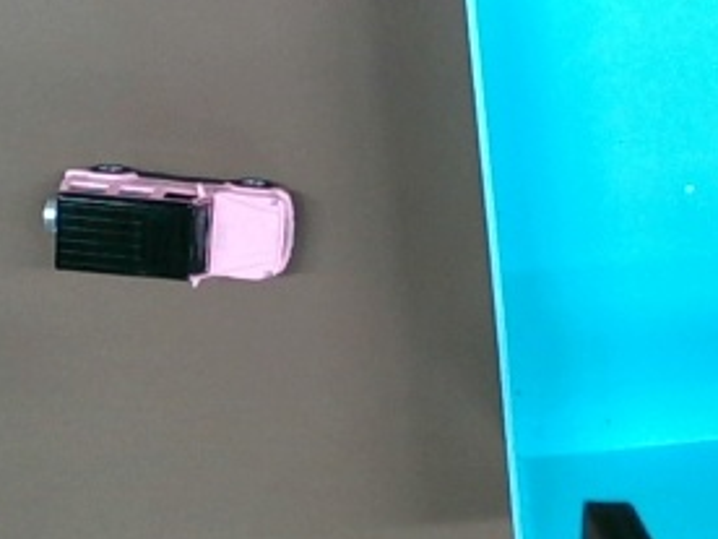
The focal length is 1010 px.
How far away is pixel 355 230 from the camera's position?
564 mm

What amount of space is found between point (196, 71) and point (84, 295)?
0.144 meters

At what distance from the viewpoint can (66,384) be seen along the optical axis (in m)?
0.593

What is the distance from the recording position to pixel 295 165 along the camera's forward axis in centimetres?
55.5

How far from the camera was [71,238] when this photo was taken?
524 millimetres

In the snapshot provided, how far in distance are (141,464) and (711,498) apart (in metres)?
0.317

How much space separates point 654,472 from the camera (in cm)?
57.2

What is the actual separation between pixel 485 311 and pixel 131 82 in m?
0.235

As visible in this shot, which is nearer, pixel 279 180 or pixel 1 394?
pixel 279 180

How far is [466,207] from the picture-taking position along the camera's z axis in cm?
55.9

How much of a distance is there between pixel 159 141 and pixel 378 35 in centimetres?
13.4

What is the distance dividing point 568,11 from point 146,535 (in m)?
0.388

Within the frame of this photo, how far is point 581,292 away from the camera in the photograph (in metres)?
0.574

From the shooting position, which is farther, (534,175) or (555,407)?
(555,407)

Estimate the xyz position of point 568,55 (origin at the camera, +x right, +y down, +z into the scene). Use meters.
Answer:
(0.114, -0.116, 0.537)

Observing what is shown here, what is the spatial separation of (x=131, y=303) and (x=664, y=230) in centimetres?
30.3

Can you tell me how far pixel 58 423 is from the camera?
23.58 inches

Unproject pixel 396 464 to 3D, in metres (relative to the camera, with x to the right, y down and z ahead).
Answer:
(0.022, 0.111, 0.601)

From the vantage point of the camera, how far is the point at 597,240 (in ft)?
1.853

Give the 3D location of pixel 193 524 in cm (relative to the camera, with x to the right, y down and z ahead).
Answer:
(-9.7, 14.9, 61.4)
